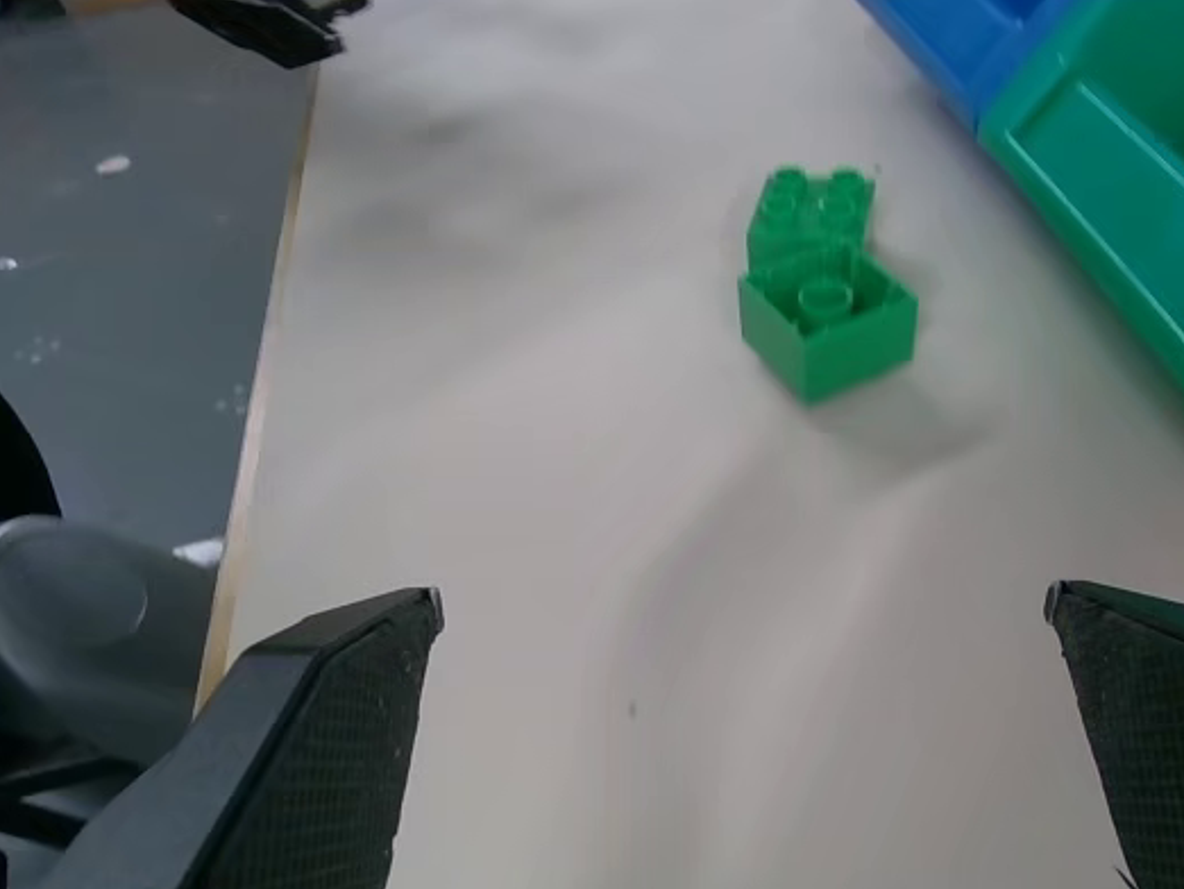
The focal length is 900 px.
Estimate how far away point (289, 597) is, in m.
0.20
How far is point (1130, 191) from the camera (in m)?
0.20
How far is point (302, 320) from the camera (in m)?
0.27
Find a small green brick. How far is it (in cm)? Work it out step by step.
Pixel: (826, 316)
Edge pixels: (756, 349), (902, 285)
Span in pixels = √((902 − 756)² + (349 − 285)²) = 159 px
Physical span ≈ 3.9 cm
Distance from the camera = focal length × physical span / span in pixels = 900 × 3.9 / 159 = 22.1 cm
